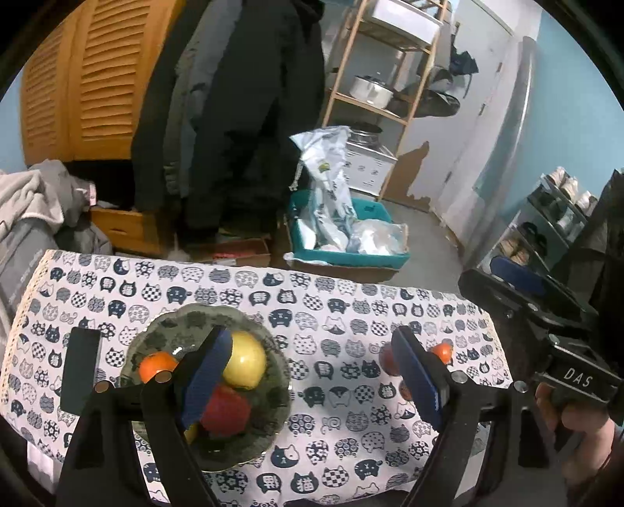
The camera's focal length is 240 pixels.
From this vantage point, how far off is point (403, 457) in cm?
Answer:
It's about 26.3 cm away.
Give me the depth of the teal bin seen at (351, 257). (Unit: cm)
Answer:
62.4 cm or so.
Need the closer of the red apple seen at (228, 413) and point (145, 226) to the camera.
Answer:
The red apple seen at (228, 413).
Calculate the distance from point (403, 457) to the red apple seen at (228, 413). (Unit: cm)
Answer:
They're about 27.7 cm apart.
